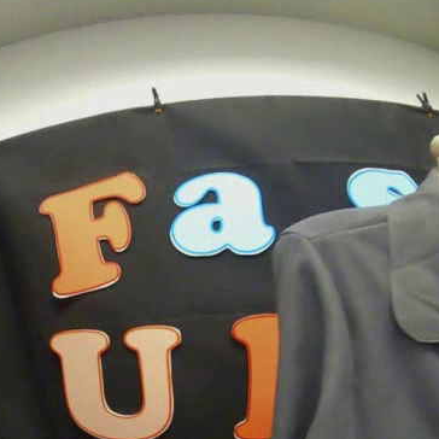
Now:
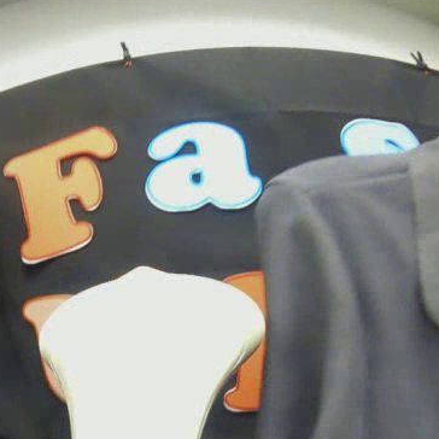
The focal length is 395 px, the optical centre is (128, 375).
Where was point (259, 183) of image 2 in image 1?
[273, 233]
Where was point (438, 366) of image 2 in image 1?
[409, 364]
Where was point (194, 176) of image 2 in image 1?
[215, 224]
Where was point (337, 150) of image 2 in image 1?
[343, 199]
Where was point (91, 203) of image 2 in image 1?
[119, 244]
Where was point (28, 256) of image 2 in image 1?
[58, 291]
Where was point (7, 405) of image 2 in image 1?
[25, 432]
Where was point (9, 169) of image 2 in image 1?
[44, 207]
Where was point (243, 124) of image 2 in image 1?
[259, 175]
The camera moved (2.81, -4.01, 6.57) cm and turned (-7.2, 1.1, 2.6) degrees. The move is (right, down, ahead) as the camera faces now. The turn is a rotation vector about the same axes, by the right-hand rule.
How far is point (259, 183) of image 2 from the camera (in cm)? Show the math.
Same point in image 1: (273, 233)
Lens distortion: too large to triangulate
Estimated depth ≈ 74.1 cm
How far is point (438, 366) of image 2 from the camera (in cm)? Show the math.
Same point in image 1: (409, 364)
Lens distortion: too large to triangulate
Estimated depth ≈ 16.2 cm
